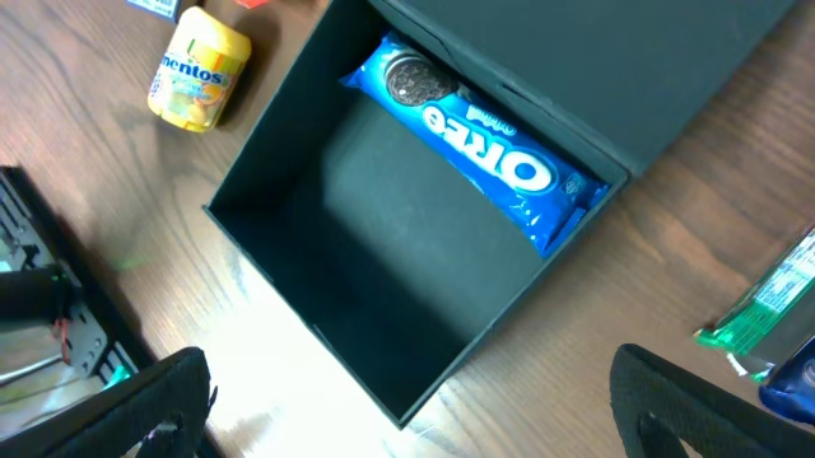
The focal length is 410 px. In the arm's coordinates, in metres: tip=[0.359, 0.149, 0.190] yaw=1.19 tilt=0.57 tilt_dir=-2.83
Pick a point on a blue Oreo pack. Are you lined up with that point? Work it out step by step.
Blue Oreo pack: pixel (544, 195)
Spot straight below the gripper: (518, 279)
Gap right in the picture ~ 0.019 m
Gap up in the picture ~ 0.053 m
Picture right, in the arm's axes = (cos(yaw), sin(yaw)) = (cos(1.19), sin(1.19)) = (0.372, 0.928)
Picture up, in the arm's axes = (-sin(yaw), cos(yaw)) = (-0.928, 0.372)
Move = gap right * picture right + gap up * picture up = 0.019 * (0.372, 0.928) + 0.053 * (-0.928, 0.372) = (-0.042, 0.037) m
Goal = tip + move = (0.359, 0.149) + (-0.042, 0.037) = (0.317, 0.186) m
Length of the move = sqrt((-0.042)**2 + 0.037**2) = 0.056 m
Lined up (within 0.02 m)? 0.056 >= 0.02, so no
